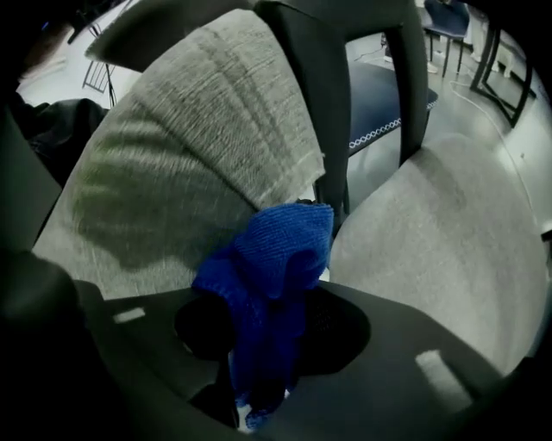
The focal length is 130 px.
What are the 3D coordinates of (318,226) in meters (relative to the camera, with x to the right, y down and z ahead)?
(0.023, 0.005, 0.066)

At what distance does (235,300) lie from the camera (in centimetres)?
6.7

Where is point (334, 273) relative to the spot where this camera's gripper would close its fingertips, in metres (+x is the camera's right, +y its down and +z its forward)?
(0.089, 0.026, 0.055)

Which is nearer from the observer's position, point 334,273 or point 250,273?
point 250,273

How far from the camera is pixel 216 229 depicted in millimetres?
70

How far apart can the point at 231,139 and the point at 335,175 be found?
9.8 centimetres

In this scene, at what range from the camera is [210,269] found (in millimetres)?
69

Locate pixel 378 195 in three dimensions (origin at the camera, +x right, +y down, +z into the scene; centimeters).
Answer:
(13.7, -2.7, 14.5)

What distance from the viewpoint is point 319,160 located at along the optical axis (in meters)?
0.08

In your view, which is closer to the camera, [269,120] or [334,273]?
[269,120]

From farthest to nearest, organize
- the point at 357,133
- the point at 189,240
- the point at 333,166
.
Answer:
the point at 357,133, the point at 333,166, the point at 189,240

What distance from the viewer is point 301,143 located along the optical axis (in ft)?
0.21

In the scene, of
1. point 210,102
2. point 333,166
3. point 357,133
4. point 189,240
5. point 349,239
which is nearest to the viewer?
point 210,102

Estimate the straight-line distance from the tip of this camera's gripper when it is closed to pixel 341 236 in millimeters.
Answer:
119

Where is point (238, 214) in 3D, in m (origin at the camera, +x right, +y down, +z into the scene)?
(-0.021, -0.001, 0.073)

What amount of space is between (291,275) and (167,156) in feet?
0.27

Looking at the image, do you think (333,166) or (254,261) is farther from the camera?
(333,166)

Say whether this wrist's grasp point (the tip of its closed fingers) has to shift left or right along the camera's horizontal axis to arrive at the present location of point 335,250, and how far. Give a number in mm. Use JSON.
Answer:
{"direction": "right", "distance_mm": 92}

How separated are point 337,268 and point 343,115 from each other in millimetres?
170

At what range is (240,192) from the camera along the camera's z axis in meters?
0.07

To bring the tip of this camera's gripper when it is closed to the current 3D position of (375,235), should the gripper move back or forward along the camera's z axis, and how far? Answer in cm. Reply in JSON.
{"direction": "forward", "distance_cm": 2.9}

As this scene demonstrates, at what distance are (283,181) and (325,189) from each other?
2.85 inches

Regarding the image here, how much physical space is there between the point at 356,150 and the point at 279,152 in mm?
215

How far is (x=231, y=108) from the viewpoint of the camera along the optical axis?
1.55 inches

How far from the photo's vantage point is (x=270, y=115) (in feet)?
0.16

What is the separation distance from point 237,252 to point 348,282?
15.1 centimetres

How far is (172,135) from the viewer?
1.37 inches
